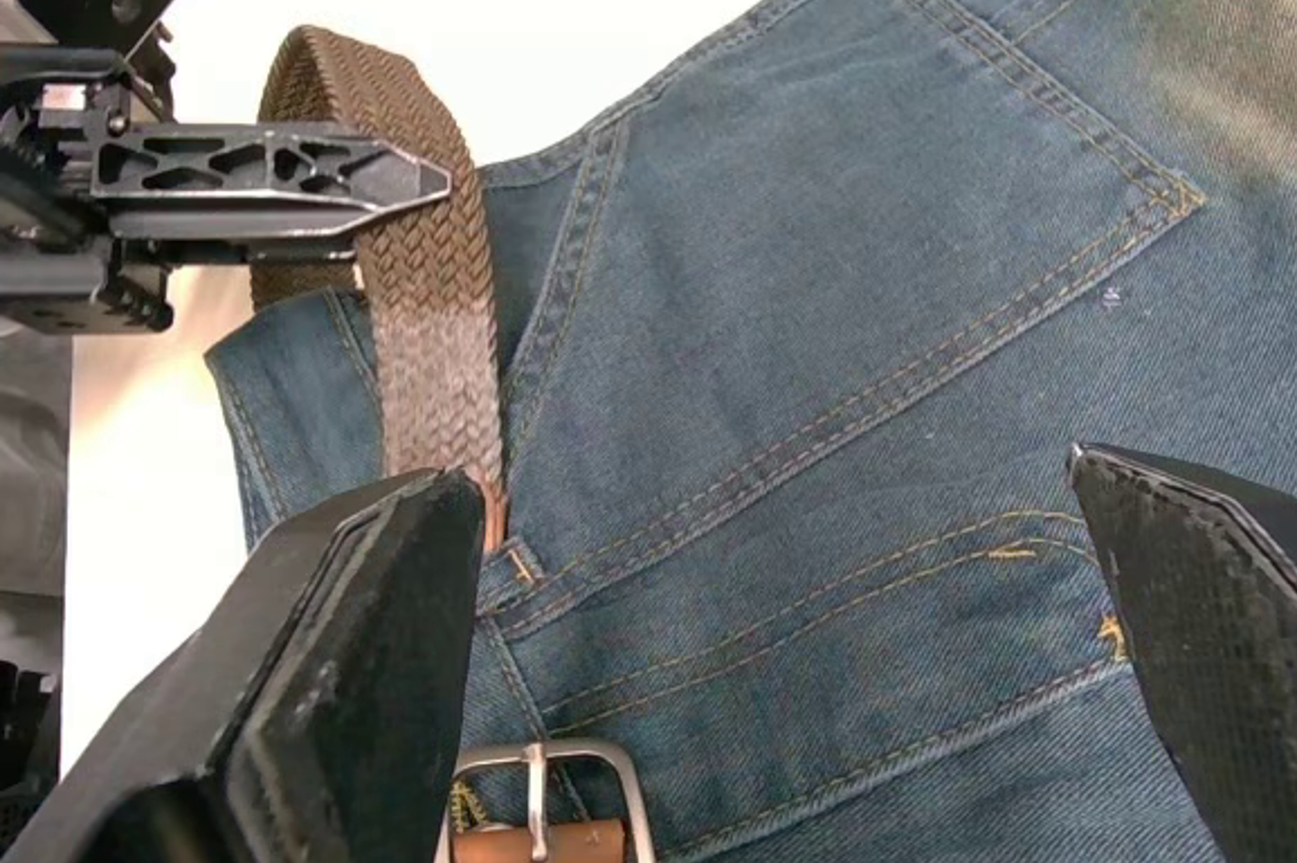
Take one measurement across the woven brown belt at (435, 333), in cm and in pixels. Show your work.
Actual size ≈ 14.7 cm
Edges: (329, 32), (505, 532)
Size in pixels = √((505 − 329)² + (532 − 32)²) = 530 px
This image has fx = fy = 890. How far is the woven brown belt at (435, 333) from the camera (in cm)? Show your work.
Depth = focal length × actual size / size in pixels = 890 × 14.7 / 530 = 24.7 cm
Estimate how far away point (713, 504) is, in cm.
23.3
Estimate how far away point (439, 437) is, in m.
0.23
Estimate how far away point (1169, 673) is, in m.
0.08
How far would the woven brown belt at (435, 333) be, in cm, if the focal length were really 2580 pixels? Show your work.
Depth = focal length × actual size / size in pixels = 2580 × 14.7 / 530 = 71.6 cm
